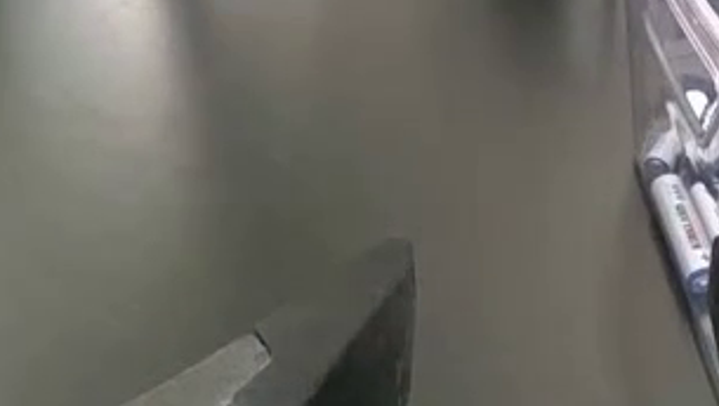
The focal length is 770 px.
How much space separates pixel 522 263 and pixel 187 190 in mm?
128

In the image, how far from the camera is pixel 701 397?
0.194 meters

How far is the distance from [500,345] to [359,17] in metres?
0.198

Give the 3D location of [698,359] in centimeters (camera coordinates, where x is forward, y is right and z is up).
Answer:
(20.2, 9.3, -4.3)

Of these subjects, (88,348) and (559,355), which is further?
(88,348)

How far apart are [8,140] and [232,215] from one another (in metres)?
0.117

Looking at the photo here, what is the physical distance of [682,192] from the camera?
0.238 meters

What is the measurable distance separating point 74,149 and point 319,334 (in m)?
0.270

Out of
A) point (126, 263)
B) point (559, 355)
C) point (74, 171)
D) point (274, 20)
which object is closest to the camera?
point (559, 355)

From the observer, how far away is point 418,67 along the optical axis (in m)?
0.325

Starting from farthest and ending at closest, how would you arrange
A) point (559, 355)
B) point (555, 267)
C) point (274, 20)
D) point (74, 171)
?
point (274, 20) > point (74, 171) > point (555, 267) > point (559, 355)

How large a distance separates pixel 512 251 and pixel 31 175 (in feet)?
0.620

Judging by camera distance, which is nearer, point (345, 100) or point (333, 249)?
point (333, 249)

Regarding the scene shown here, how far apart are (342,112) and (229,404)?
0.252 m

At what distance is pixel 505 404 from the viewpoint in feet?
0.671

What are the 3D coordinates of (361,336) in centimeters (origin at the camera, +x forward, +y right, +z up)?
(8.1, 0.1, -1.4)

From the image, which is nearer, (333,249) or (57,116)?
(333,249)

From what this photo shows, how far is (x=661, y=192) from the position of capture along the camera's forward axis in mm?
241

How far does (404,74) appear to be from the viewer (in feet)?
1.063

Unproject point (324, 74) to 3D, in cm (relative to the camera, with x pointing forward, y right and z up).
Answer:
(33.4, -1.4, 5.6)

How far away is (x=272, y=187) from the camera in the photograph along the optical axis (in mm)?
285

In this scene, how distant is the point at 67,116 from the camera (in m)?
0.341

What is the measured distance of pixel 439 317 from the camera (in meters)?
0.229
